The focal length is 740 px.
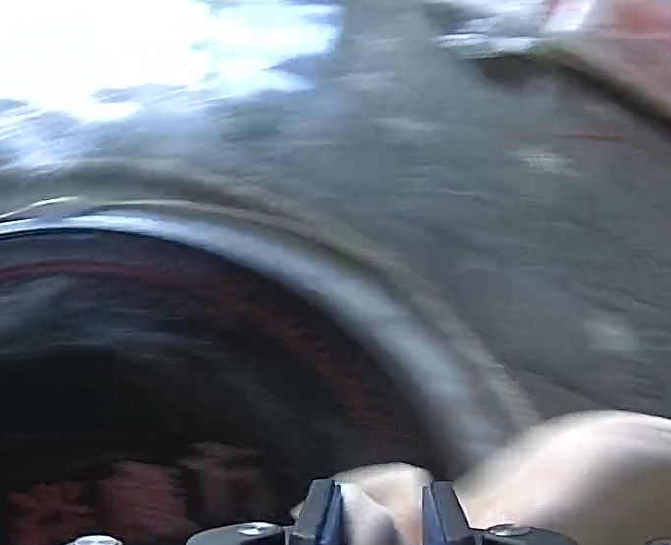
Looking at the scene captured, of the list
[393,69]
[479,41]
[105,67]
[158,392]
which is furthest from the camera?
[479,41]

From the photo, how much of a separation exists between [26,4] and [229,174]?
0.192m

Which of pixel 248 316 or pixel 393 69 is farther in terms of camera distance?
pixel 393 69

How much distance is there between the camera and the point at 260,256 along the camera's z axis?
27.1cm

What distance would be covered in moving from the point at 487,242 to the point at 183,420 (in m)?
0.152

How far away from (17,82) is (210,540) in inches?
11.30

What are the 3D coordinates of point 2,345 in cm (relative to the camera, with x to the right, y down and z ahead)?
(-10.6, 2.2, 21.6)

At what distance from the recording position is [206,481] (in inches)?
7.91

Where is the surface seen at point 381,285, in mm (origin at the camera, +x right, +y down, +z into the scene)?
(17, 5, 273)

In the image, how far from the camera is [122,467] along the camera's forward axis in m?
0.197

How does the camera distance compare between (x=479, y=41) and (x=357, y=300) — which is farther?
(x=479, y=41)

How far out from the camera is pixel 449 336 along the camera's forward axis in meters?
0.260

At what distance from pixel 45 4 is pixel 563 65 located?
0.328m

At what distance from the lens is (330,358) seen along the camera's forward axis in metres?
0.244

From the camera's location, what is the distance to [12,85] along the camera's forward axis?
0.315 metres

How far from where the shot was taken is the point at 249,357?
23.7 centimetres

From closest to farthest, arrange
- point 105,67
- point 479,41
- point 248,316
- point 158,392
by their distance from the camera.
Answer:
1. point 158,392
2. point 248,316
3. point 105,67
4. point 479,41

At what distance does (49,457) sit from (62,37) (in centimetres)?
24.6

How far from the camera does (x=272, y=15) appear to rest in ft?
1.377

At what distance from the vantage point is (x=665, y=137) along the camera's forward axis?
0.430 meters

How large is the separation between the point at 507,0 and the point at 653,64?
0.116m

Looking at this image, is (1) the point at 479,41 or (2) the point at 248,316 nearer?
(2) the point at 248,316

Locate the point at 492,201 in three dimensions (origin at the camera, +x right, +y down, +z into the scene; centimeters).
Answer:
(7.1, -3.2, 32.7)
